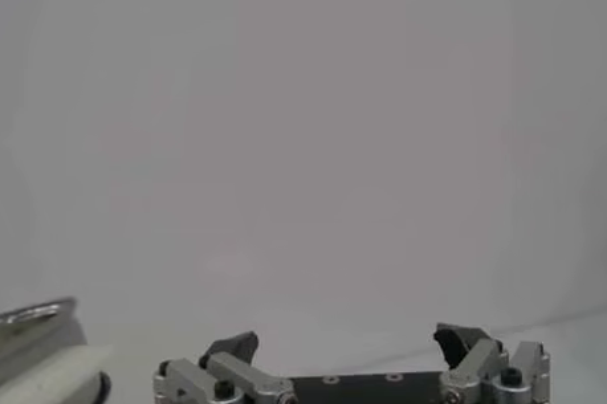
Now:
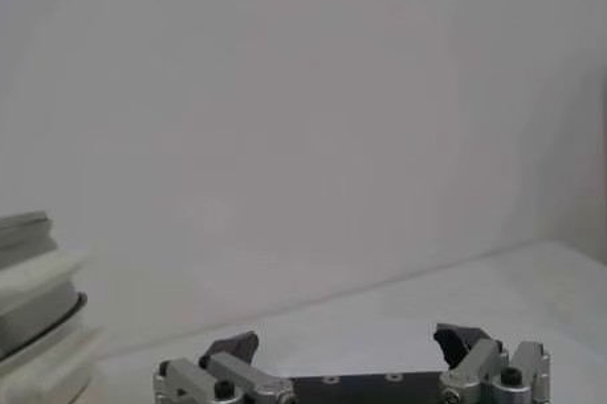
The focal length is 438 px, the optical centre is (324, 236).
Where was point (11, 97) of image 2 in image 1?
[53, 152]
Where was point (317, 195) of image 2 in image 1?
[360, 255]
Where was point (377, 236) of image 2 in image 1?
[424, 299]
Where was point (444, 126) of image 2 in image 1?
[501, 184]
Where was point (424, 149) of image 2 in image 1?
[478, 208]
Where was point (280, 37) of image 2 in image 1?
[324, 92]
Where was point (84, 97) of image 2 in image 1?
[123, 152]
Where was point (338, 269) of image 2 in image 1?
[382, 333]
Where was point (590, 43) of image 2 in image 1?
out of view
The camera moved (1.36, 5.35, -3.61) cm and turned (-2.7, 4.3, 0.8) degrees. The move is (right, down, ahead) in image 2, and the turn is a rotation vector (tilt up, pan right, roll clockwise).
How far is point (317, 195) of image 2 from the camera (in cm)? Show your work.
Match in image 1: (360, 255)
Lens distortion: small
Corrected for the turn = (360, 255) rotated by (2.7, -4.3, -0.8) degrees = (327, 234)
Disparity in y = 234 - 195 = 39 px
Pixels from centre = 234 - 236 = -2 px
Depth = (focal length · move down - pixels from centre · move ahead) / disparity = (438 · 5.35 - (-2) · (-3.61)) / 39 = (2343.3 - 7.22) / 39 = 2336.08 / 39 = 59.9 cm
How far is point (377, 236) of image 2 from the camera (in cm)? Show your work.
Match in image 1: (424, 299)
Lens distortion: small
Corrected for the turn = (424, 299) rotated by (2.7, -4.3, -0.8) degrees = (390, 276)
Disparity in y = 276 - 236 = 40 px
Pixels from centre = 276 - 236 = 40 px
Depth = (focal length · move down - pixels from centre · move ahead) / disparity = (438 · 5.35 - 40 · (-3.61)) / 40 = (2343.3 - (-144.4)) / 40 = 2487.7 / 40 = 62.2 cm
